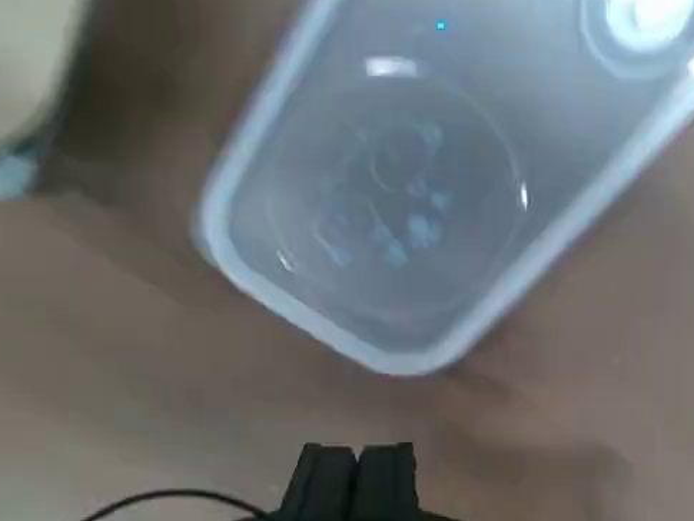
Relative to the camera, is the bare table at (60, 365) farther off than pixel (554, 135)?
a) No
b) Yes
b
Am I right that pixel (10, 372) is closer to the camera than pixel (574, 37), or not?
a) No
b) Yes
a
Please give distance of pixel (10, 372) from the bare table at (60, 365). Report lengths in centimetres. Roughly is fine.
3 centimetres
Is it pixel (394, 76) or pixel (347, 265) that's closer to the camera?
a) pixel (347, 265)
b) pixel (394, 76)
b
